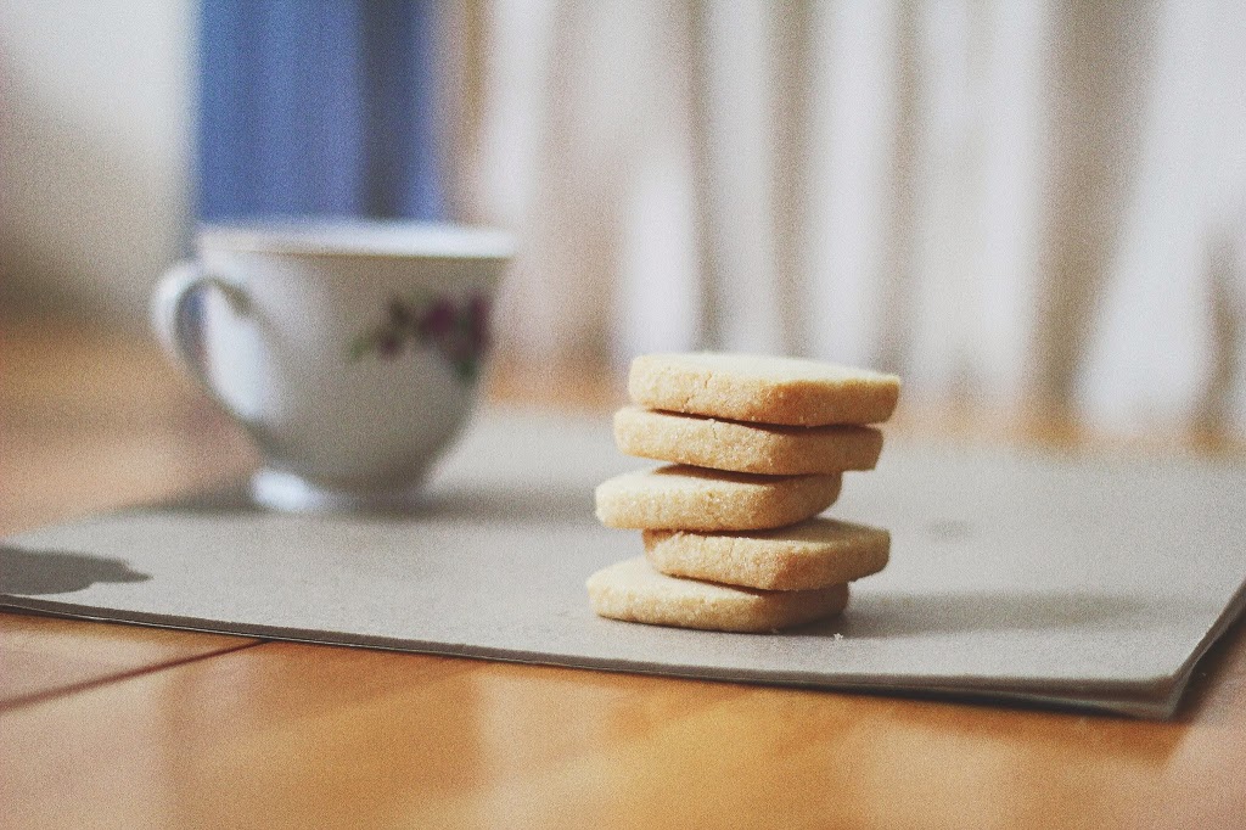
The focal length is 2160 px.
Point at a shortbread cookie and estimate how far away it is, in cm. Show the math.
Position in the image: (746, 444)
Edges: (615, 433), (881, 452)
Size in the image = sqrt((881 - 615)^2 + (452 - 433)^2) = 267 px
Real size: about 5.7 cm
Distance from the camera = focal length * real size / size in the image = 2160 * 5.7 / 267 = 46.1 cm
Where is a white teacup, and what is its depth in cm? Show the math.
Position in the image: (336, 347)
Edges: (157, 331), (483, 359)
Size in the image = sqrt((483 - 157)^2 + (359 - 331)^2) = 327 px
Real size: about 8.9 cm
Distance from the camera = focal length * real size / size in the image = 2160 * 8.9 / 327 = 58.8 cm
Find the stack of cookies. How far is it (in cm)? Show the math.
Position in the image: (740, 489)
Edges: (647, 622), (830, 365)
Size in the image = sqrt((830 - 647)^2 + (622 - 365)^2) = 315 px
Real size: about 6.7 cm
Distance from the camera = focal length * real size / size in the image = 2160 * 6.7 / 315 = 45.9 cm
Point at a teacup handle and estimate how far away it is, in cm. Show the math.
Position in the image: (179, 319)
Edges: (187, 261), (208, 394)
Size in the image = sqrt((208 - 187)^2 + (394 - 261)^2) = 135 px
Real size: about 3.7 cm
Distance from the camera = focal length * real size / size in the image = 2160 * 3.7 / 135 = 59.2 cm
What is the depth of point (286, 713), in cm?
40.8
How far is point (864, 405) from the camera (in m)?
0.469
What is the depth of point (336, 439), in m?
0.584
